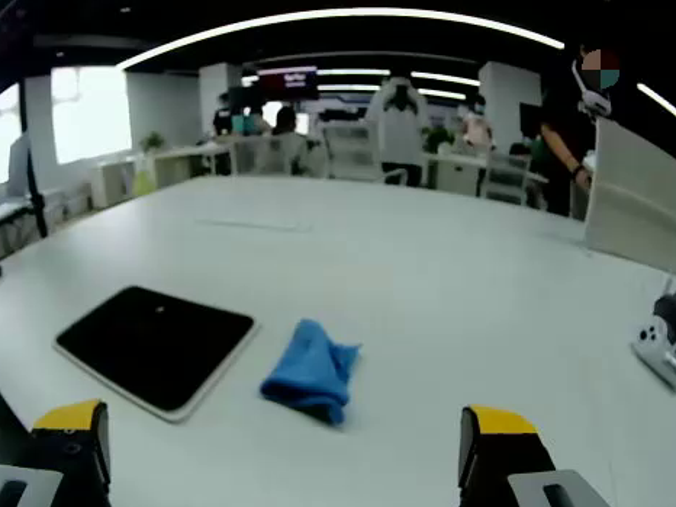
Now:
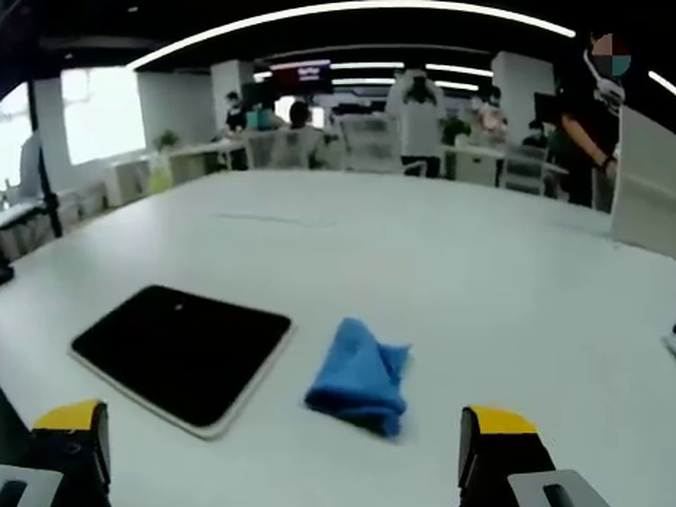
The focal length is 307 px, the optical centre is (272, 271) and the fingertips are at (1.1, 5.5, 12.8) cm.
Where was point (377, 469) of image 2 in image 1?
[326, 456]
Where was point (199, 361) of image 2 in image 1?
[170, 354]
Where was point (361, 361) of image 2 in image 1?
[314, 357]
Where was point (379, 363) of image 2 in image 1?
[329, 360]
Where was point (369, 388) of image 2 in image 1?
[319, 382]
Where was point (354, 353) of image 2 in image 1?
[307, 350]
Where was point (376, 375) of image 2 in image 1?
[326, 370]
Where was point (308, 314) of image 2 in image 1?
[272, 315]
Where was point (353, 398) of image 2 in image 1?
[303, 390]
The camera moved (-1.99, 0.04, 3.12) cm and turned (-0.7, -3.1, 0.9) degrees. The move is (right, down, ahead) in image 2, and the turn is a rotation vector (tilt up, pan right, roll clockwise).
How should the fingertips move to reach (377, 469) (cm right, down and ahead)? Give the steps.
Same point in image 1: (326, 456)
Lens distortion: too large to triangulate
Depth ~ 16.9 cm
Right of the camera ~ 7.2 cm
Down from the camera ~ 13.5 cm
From the fingertips = (right, down, depth) - fingertips = (7.2, 13.5, 16.9) - (1.1, 5.5, 12.8) = (6.1, 8.0, 4.1) cm
Would the fingertips close on that exact spot? no
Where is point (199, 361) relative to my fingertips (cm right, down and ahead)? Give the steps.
Same point in image 1: (170, 354)
Lens distortion: too large to triangulate
Depth ~ 27.9 cm
Right of the camera ~ -7.0 cm
Down from the camera ~ 8.5 cm
From the fingertips = (right, down, depth) - fingertips = (-7.0, 8.5, 27.9) - (1.1, 5.5, 12.8) = (-8.1, 3.0, 15.1) cm
Would the fingertips close on that exact spot? no
